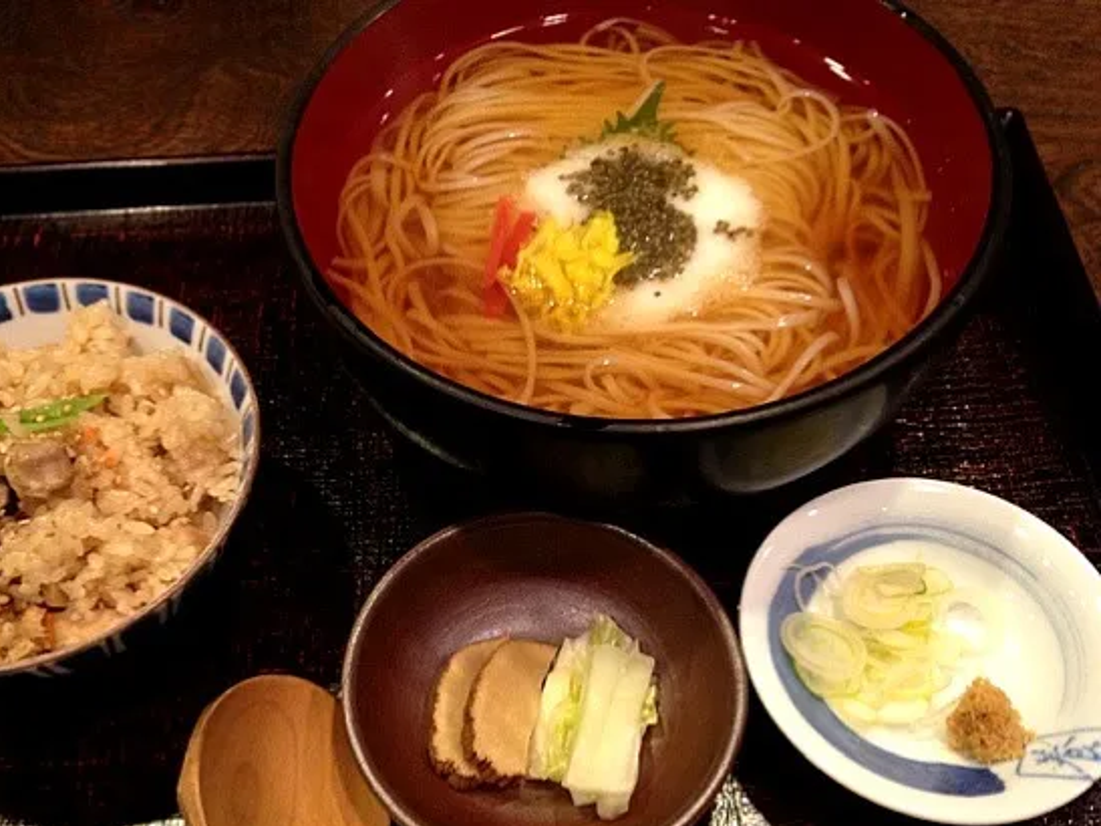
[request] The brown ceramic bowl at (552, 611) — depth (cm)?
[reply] The depth is 43.0 cm.
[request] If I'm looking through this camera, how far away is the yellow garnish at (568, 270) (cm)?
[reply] The depth is 43.9 cm.
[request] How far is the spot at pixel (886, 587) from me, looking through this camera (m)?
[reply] About 0.412 m.
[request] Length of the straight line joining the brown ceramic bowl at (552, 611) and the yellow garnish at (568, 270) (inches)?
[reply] About 3.5 in apart.
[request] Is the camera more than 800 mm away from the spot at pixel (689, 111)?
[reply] Nope
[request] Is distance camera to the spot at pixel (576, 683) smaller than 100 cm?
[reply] Yep
